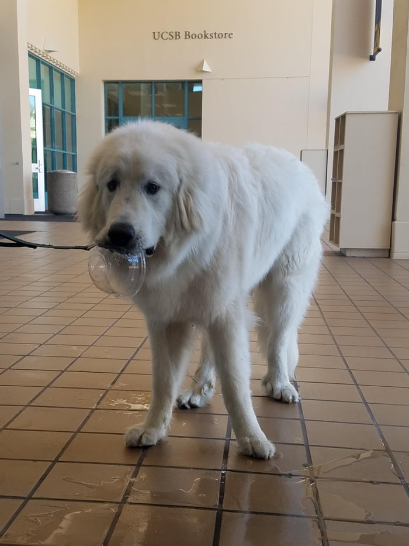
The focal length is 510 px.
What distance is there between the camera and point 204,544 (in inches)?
60.9

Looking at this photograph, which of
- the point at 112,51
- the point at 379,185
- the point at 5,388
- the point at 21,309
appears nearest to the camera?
the point at 5,388

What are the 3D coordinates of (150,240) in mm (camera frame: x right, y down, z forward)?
(-182, -110, 1713)

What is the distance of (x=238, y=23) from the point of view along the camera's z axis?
52.6 feet

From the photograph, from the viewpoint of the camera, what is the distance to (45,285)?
17.2 ft

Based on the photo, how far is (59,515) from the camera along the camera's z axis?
168cm

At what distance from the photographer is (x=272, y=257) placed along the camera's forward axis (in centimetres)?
243

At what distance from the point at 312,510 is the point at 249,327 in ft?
2.39

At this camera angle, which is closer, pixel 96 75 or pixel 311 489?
pixel 311 489

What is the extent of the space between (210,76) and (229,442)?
15868 mm

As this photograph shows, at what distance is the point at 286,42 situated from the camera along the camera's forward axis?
52.3 ft

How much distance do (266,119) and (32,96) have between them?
7.11 meters

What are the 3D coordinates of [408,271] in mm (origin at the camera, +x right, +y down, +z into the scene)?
(2461, -21, 6156)

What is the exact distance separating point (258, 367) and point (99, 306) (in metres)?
1.81

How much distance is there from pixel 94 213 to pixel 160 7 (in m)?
16.5

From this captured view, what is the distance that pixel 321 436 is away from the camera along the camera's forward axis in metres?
2.22

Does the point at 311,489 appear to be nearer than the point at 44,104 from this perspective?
Yes

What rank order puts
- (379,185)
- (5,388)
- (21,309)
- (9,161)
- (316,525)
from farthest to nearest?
(9,161), (379,185), (21,309), (5,388), (316,525)

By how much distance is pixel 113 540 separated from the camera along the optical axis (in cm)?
156

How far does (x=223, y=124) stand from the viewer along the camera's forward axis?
1656 centimetres

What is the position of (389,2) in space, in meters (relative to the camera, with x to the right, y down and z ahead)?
(4.40, -6.42, 12.11)

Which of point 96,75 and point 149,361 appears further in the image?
point 96,75

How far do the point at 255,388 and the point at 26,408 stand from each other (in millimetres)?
1182
